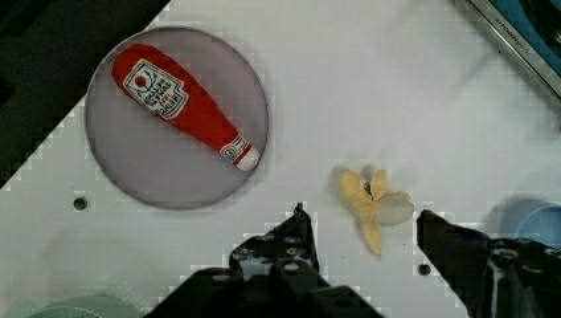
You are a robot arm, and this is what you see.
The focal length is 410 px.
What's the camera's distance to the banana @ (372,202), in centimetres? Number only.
56.0
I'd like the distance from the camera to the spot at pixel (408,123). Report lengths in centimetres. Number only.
56.8
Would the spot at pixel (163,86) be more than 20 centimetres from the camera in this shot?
yes
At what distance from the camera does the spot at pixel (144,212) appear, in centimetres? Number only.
55.6
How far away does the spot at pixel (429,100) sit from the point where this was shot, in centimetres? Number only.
56.8
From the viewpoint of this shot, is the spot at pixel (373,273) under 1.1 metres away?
yes
